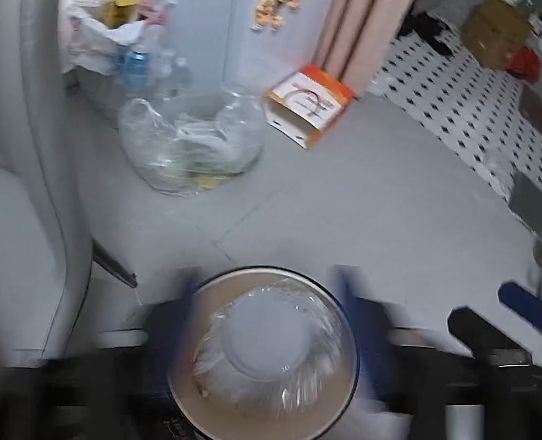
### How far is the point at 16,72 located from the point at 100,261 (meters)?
Roughly 0.467 m in a straight line.

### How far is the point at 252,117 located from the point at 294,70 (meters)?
Roughly 0.428 m in a straight line.

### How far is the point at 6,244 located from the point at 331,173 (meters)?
Roughly 0.908 m in a straight line.

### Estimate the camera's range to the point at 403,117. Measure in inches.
49.8 in, roughly.

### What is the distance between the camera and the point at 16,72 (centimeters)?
Approximately 15.9 cm.

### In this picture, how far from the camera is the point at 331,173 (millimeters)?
It's about 1051 mm away.

